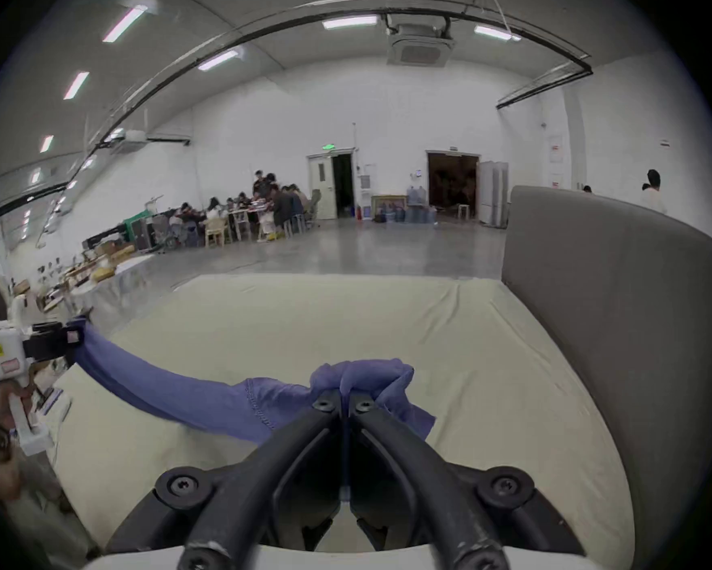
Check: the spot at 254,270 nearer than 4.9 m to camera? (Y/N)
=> Y
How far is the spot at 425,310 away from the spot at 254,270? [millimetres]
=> 2730 mm
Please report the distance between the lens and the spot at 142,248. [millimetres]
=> 5630 mm
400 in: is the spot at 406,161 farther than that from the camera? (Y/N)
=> N
